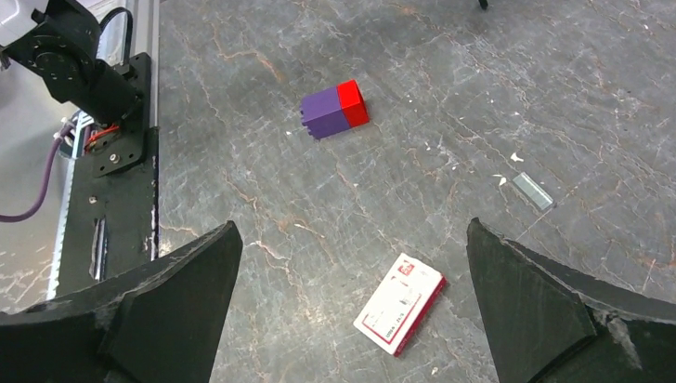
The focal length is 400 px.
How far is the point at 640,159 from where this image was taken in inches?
11.75

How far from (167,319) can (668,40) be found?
1.443ft

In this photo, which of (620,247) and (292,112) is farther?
(292,112)

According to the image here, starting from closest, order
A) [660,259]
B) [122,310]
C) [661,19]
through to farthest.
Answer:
1. [122,310]
2. [660,259]
3. [661,19]

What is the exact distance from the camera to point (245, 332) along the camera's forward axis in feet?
1.119

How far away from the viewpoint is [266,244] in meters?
0.374

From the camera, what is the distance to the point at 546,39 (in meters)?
0.378

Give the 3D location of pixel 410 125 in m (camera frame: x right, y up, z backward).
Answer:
(0.070, 0.064, -0.383)

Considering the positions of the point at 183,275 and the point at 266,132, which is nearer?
the point at 183,275

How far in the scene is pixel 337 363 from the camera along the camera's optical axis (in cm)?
30.5

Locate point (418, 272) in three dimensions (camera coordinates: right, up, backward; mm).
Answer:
(61, -61, -300)

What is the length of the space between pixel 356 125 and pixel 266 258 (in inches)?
6.13

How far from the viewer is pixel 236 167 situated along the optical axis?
43.0 cm

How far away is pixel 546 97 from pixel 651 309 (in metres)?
0.327

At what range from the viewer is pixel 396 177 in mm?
362

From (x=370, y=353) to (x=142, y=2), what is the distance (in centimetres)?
66.2

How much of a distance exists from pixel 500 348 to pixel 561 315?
0.040m

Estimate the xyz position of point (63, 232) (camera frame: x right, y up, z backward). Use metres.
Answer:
(-0.308, -0.046, -0.463)

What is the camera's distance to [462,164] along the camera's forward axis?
13.66 inches

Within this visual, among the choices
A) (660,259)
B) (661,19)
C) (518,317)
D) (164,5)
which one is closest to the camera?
(518,317)

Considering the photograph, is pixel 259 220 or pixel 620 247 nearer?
pixel 620 247

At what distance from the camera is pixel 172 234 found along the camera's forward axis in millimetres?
417

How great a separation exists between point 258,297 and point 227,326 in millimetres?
36
